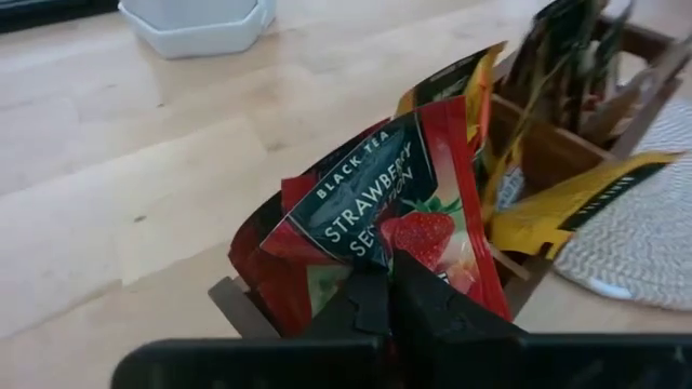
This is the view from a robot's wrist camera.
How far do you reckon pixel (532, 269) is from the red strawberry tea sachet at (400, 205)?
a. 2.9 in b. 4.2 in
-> a.
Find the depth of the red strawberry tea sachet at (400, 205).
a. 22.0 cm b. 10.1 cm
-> b.
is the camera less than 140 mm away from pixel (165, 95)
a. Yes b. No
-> b.
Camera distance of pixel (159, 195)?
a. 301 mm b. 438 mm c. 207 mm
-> c.
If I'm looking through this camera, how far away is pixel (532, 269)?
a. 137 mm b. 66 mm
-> a.
